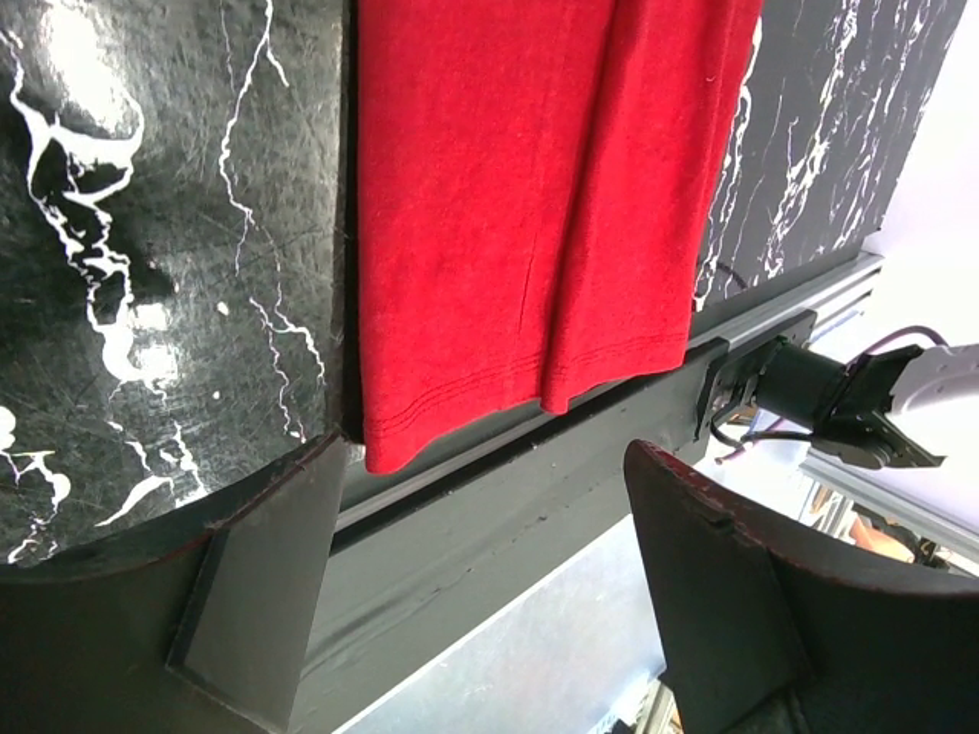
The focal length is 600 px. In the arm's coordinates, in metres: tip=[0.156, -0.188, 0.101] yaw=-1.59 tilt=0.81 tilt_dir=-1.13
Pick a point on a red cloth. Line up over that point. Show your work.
Red cloth: pixel (542, 138)
Where the gripper would land: (304, 327)
Error right in the image ≈ 0.111 m
Error up in the image ≈ 0.052 m
Image right, in the arm's axes = (cos(yaw), sin(yaw)) = (cos(-1.59), sin(-1.59)) = (-0.019, -1.000)
Image up, in the arm's axes = (-sin(yaw), cos(yaw)) = (1.000, -0.019)
Move = error right × image right + error up × image up = 0.111 × (-0.019, -1.000) + 0.052 × (1.000, -0.019) = (0.050, -0.112) m
New position = tip + move = (0.156, -0.188) + (0.050, -0.112) = (0.206, -0.300) m
Distance to move = √(0.050² + (-0.112)²) = 0.123 m
Lined up already (within 0.02 m)? 0.123 ≥ 0.02, so no
